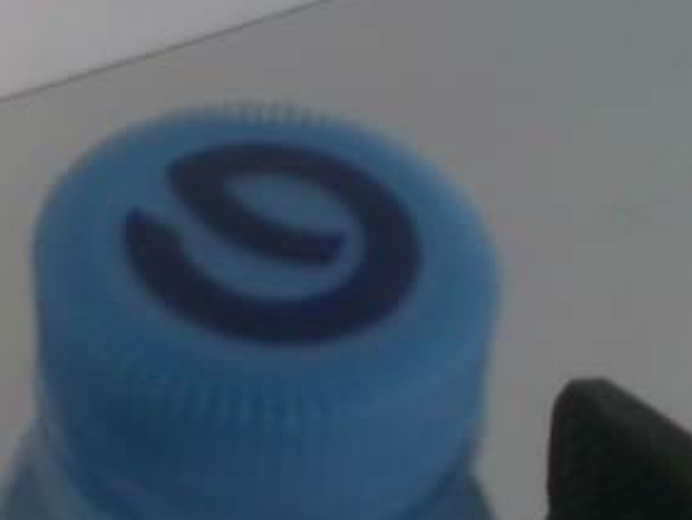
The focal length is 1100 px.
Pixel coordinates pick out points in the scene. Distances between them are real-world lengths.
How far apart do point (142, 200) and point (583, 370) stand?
0.433 ft

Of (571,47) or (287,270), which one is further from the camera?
(571,47)

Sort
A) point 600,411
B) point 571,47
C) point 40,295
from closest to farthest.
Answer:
point 600,411, point 40,295, point 571,47

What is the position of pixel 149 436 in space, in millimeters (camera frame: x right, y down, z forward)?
(-47, 43, 265)

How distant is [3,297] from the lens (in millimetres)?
289

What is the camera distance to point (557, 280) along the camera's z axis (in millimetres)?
321

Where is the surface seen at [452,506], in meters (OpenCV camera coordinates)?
(0.024, 0.056, 0.263)

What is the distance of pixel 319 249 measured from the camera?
1.053 feet

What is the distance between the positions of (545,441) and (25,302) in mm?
137

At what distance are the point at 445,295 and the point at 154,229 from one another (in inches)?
3.33

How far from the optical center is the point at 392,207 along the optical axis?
0.337 meters

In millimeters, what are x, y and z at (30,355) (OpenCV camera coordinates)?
(-81, 25, 276)

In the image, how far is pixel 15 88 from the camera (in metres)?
0.338

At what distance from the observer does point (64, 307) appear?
0.951 ft

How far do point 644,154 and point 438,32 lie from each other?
0.087m

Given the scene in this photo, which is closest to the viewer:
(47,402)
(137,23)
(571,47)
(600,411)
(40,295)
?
(600,411)

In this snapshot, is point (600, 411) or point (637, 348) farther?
point (637, 348)

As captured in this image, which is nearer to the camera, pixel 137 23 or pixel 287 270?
pixel 287 270

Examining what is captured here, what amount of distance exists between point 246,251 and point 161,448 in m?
0.073

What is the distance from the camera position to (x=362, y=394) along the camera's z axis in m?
0.283

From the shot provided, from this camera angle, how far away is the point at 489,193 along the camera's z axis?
0.347 metres

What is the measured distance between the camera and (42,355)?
0.277 meters

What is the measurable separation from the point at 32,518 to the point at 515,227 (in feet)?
0.543
